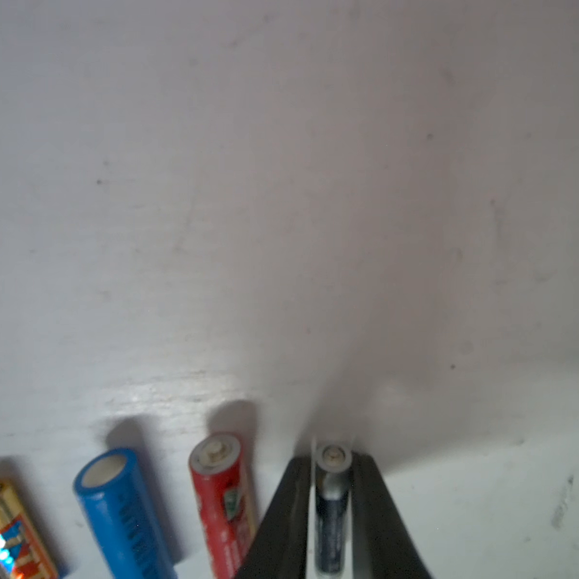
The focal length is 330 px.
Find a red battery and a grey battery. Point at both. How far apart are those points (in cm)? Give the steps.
Red battery: at (218, 467), depth ≈ 7.8 cm
Grey battery: at (334, 455), depth ≈ 8.5 cm
Gap in the image plane ≈ 2.8 cm
Depth gap = 8.5 - 7.8 = 0.7 cm
Distance = √(gap in the image plane² + depth gap²) = √(2.8² + 0.7²) = 2.9 cm
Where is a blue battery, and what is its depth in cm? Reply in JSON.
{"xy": [109, 485], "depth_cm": 7.8}
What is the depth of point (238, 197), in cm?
6.9
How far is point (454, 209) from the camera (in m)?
0.071
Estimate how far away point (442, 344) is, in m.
0.082
